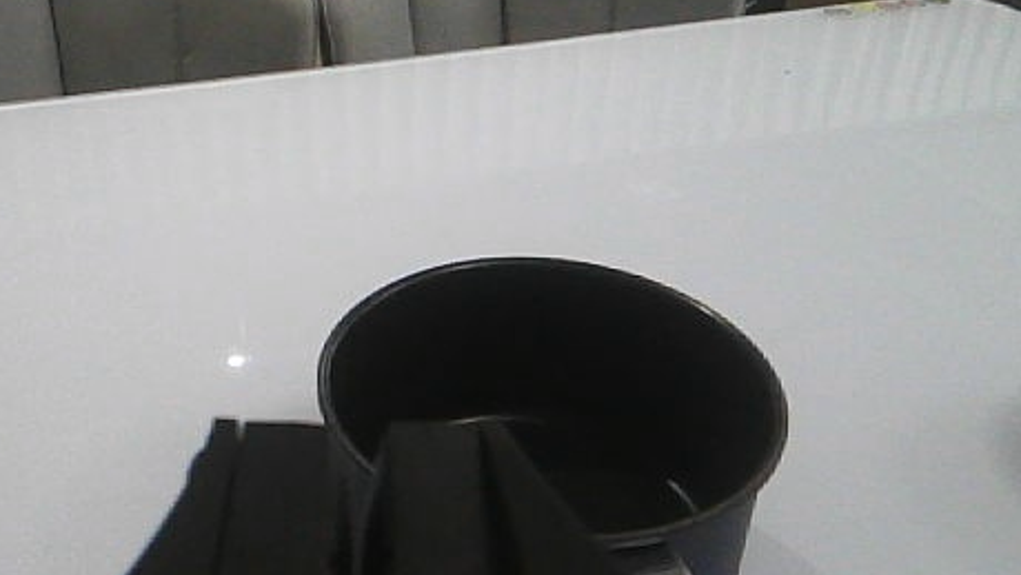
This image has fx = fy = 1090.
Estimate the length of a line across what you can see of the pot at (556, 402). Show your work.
Physical span ≈ 17.5 cm
Opposite edges: (333, 330), (776, 467)
Span in the image = sqrt((776 - 333)^2 + (467 - 330)^2) = 464 px
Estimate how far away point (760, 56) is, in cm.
97.2
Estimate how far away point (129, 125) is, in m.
0.85
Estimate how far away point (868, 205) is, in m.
0.73
